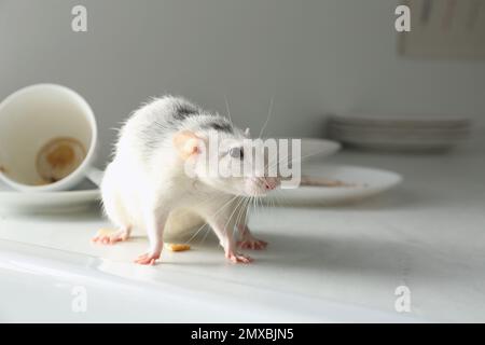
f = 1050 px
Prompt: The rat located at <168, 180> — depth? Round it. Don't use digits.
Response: seventy-five centimetres

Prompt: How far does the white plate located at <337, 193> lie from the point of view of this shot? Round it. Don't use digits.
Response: ninety-five centimetres

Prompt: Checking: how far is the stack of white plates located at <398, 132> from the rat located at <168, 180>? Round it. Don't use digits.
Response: sixty-seven centimetres

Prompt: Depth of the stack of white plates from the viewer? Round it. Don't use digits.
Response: one hundred thirty-six centimetres

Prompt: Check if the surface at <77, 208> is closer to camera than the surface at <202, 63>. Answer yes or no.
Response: yes

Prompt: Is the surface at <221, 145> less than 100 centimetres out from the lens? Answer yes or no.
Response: yes

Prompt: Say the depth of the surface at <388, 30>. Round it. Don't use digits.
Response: one hundred fifty-two centimetres

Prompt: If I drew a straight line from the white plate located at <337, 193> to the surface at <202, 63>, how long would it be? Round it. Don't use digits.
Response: twenty-seven centimetres

